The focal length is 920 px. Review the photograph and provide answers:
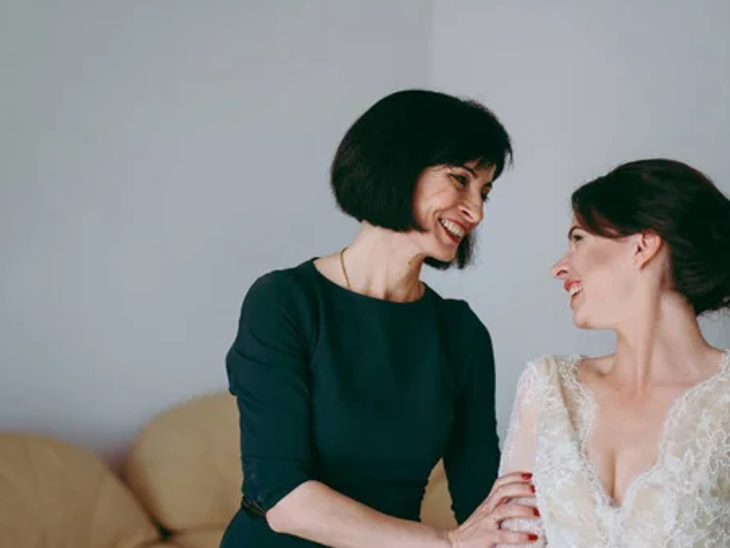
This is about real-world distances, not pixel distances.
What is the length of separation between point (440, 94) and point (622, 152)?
4.77ft

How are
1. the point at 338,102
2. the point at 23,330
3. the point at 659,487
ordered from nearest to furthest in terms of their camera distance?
the point at 659,487
the point at 23,330
the point at 338,102

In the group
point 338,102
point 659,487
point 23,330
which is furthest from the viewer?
point 338,102

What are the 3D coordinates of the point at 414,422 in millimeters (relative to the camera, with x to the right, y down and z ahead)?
(77, 231, 1425)

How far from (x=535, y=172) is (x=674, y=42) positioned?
64 centimetres

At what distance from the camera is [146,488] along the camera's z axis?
104 inches

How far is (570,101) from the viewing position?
291 centimetres

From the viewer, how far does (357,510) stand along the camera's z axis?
1.27 m

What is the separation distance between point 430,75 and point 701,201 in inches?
84.1

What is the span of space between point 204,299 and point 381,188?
1503 mm

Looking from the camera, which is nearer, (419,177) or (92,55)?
(419,177)

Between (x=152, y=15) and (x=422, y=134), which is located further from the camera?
(x=152, y=15)

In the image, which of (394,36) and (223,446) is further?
(394,36)

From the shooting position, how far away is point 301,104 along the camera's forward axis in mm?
2980

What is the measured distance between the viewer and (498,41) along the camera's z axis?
10.4ft

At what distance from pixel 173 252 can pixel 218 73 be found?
0.56m

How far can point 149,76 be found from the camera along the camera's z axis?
8.63 feet

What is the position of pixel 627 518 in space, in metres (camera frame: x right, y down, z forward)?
(0.39, 0.36, 1.35)

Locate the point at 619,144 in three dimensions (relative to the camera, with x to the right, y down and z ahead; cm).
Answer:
(77, -39, 275)

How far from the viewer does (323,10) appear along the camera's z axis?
3032 mm

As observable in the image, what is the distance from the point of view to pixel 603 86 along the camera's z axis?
2798 mm

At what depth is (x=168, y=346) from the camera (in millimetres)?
2742

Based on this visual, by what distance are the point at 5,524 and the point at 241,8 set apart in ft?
5.27
